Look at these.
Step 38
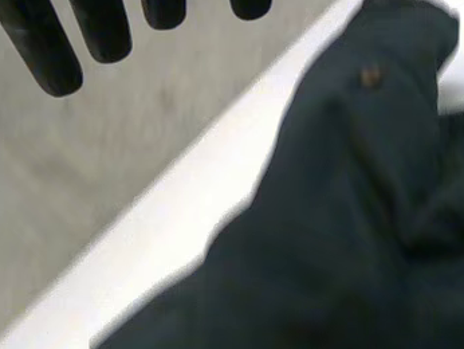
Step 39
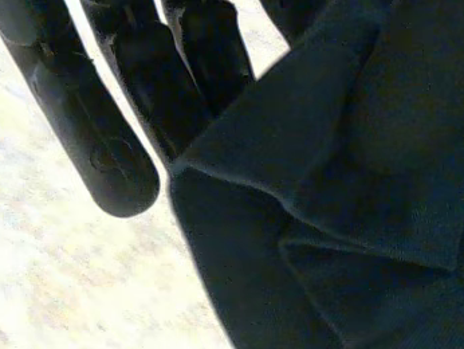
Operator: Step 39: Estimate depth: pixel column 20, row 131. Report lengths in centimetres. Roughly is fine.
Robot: 52
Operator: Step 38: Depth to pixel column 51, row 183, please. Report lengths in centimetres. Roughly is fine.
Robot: 67
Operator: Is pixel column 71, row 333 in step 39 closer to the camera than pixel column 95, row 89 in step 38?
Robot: yes
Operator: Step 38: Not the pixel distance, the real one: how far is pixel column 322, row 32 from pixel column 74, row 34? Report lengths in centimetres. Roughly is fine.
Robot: 38
